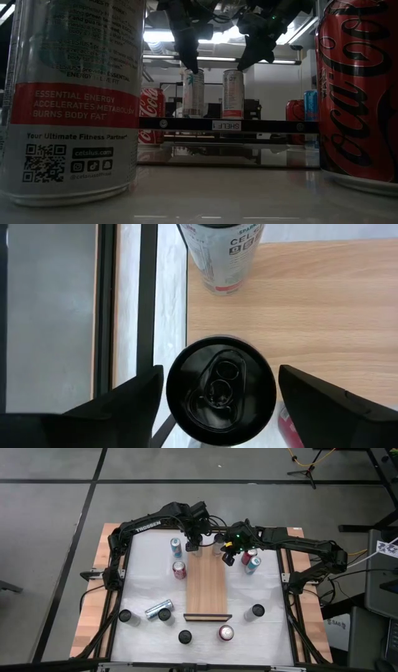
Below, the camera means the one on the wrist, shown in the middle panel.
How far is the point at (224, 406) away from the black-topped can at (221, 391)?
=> I get 0.8 cm.
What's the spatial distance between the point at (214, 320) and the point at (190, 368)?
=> About 15.4 cm, straight-line.
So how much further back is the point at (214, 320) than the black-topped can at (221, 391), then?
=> 15.0 cm more distance.
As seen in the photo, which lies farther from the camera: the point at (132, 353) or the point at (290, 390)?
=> The point at (132, 353) is further.
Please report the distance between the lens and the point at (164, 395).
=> 29.7 cm or so.
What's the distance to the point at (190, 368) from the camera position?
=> The depth is 10.0 cm.
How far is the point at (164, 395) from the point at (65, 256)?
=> 27.4 cm
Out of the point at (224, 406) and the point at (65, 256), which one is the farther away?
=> The farther one is the point at (65, 256).
